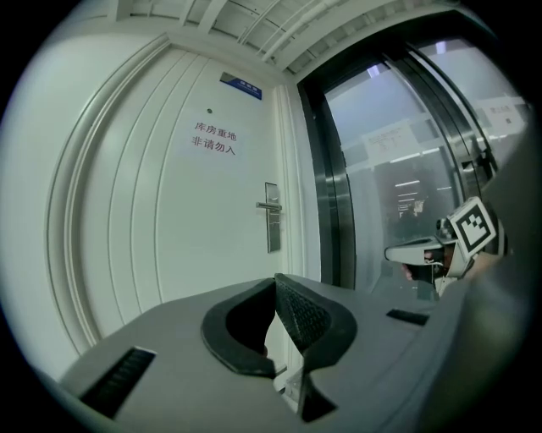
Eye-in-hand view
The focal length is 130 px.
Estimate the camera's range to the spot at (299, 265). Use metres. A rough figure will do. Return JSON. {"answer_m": 0.61}
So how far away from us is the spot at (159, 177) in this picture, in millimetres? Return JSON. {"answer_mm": 332}
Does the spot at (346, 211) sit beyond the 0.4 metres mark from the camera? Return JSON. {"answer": true}
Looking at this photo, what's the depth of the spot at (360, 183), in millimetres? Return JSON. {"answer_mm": 727}
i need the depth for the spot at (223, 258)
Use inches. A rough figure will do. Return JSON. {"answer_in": 17}
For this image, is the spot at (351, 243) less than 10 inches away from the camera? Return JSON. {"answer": false}
